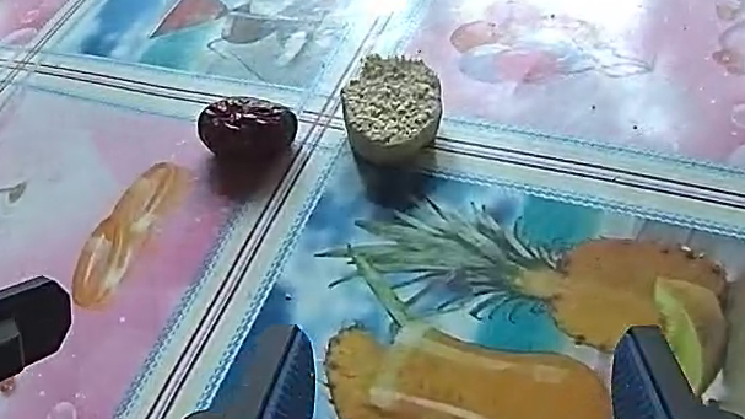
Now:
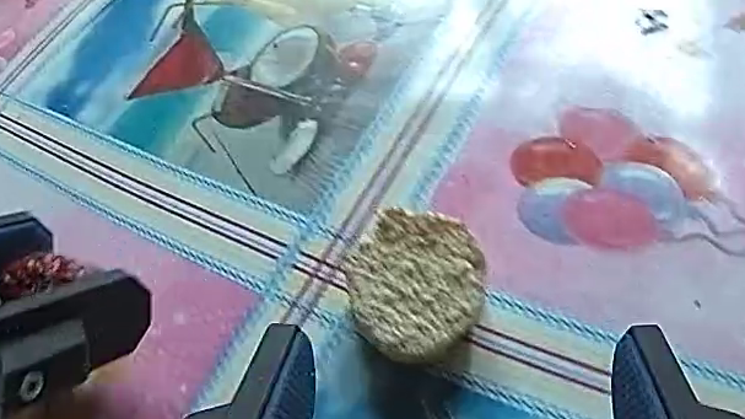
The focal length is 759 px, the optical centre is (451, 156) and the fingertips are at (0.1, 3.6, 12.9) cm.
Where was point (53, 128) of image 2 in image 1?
[90, 65]
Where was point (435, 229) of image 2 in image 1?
[402, 66]
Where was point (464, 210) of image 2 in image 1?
[421, 71]
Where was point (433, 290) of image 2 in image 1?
[405, 103]
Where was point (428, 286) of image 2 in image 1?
[401, 101]
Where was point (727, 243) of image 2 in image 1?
[612, 71]
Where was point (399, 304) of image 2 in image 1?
[382, 115]
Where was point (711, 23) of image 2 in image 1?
out of view
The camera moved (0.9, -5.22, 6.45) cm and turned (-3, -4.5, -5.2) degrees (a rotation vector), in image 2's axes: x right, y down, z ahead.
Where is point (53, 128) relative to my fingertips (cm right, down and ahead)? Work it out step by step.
Match in image 1: (90, 65)
Lens distortion: too large to triangulate
Depth ≈ 21.1 cm
Right of the camera ≈ -12.3 cm
Down from the camera ≈ -0.9 cm
Offset = (right, down, depth) − fingertips = (-12.3, -0.9, 21.1) − (0.1, 3.6, 12.9) = (-12.4, -4.5, 8.2) cm
Between the fingers? no
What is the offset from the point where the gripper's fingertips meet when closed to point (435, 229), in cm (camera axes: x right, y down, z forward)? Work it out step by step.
Match in image 1: (402, 66)
Lens distortion: small
Corrected for the turn = (402, 66) rotated by (3, 4.5, 5.2) degrees = (472, 24)
Disparity in y = 24 − 229 = -205 px
Pixels from centre = 24 − 156 = -132 px
Depth = (focal length × move down − pixels from centre × move ahead) ÷ disparity = (759 × (-5.22) − (-132) × 6.45) ÷ (-205) = (-3961.98 − (-851.4)) ÷ (-205) = -3110.58 ÷ (-205) = 15.2 cm
Right of the camera = (x − centre x) × depth ÷ focal length = (435 − 451) × 15.2 ÷ 759 = -0.3 cm
Down from the camera = (y − centre y) × depth ÷ focal length = (229 − 156) × 15.2 ÷ 759 = 1.5 cm
Offset = (right, down, depth) − fingertips = (-0.3, 1.5, 15.2) − (0.1, 3.6, 12.9) = (-0.4, -2.1, 2.3) cm
Between the fingers? no
